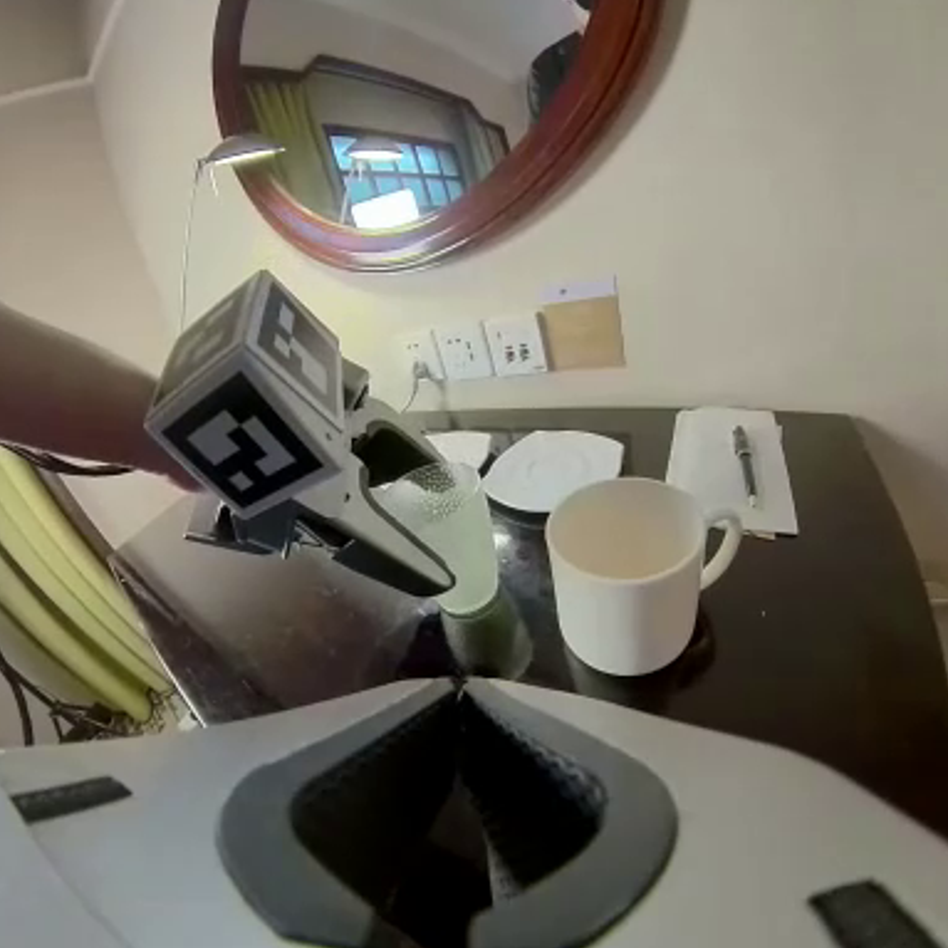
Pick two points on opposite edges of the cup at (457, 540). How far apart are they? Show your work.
Real size ≈ 10.8 cm
Endpoints: (417, 471), (491, 597)
Size in the image = sqrt((491 - 417)^2 + (597 - 471)^2) = 146 px
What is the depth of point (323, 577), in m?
0.36
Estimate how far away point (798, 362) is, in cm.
33.6
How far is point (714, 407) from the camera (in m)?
0.42
